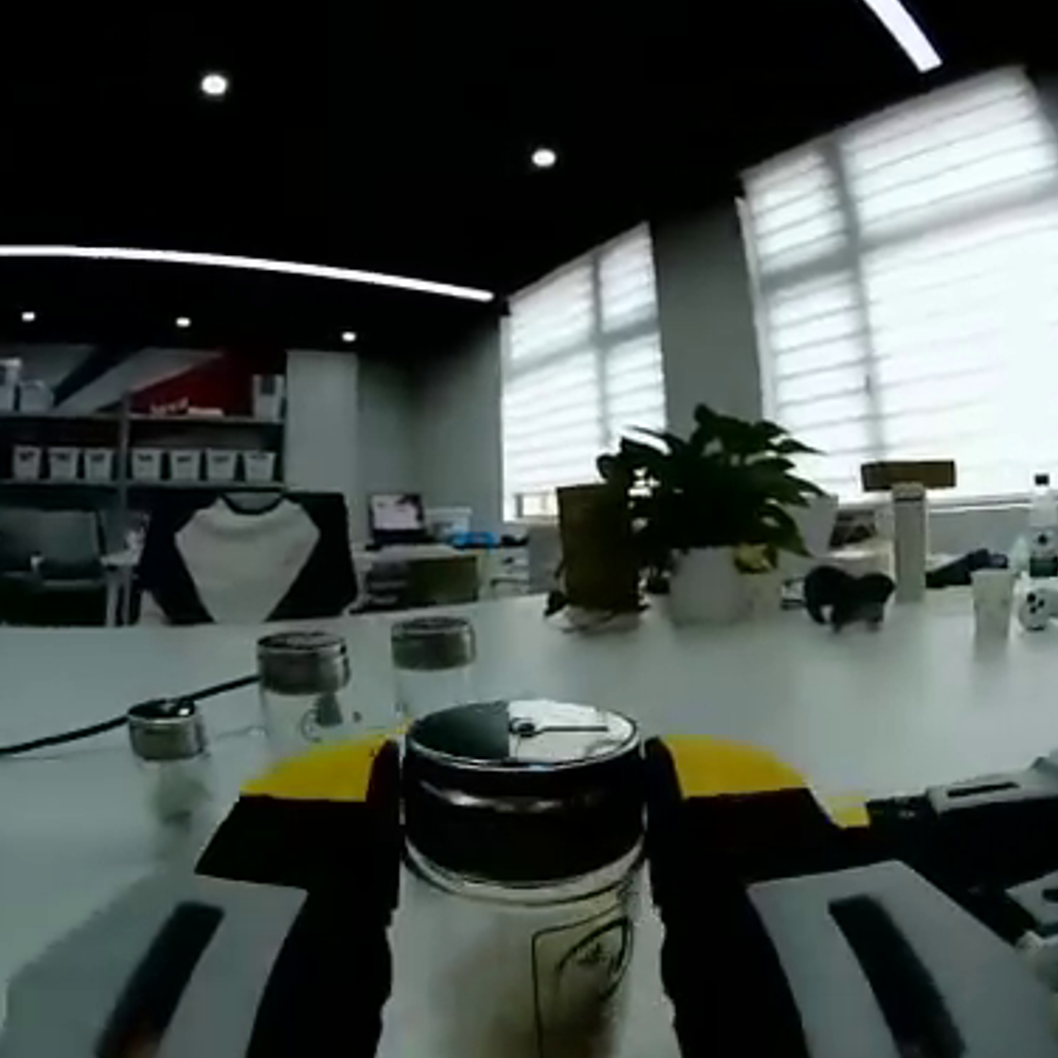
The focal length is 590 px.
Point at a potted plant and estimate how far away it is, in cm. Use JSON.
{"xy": [713, 493], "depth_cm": 93.9}
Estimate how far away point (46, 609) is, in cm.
308.3
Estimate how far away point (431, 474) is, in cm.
560.3
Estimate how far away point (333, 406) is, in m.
5.176
